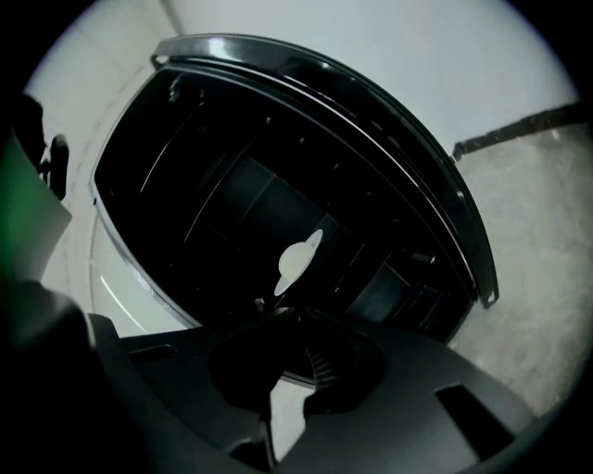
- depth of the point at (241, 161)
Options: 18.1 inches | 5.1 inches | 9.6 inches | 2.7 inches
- 18.1 inches
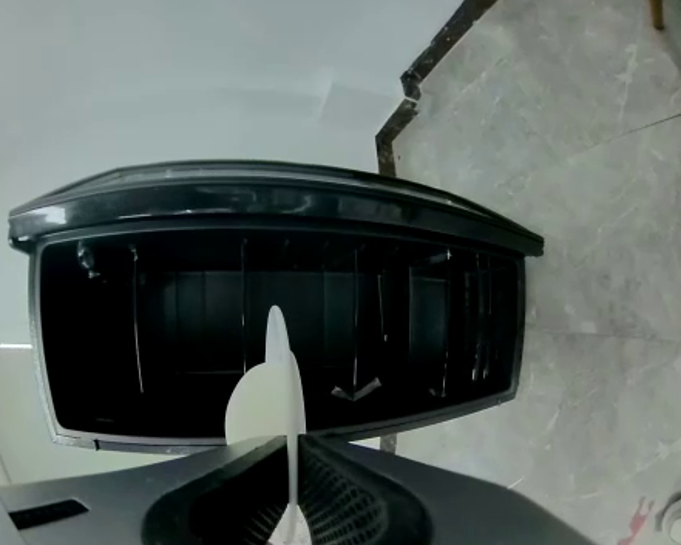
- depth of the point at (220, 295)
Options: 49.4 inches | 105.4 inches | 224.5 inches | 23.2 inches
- 23.2 inches
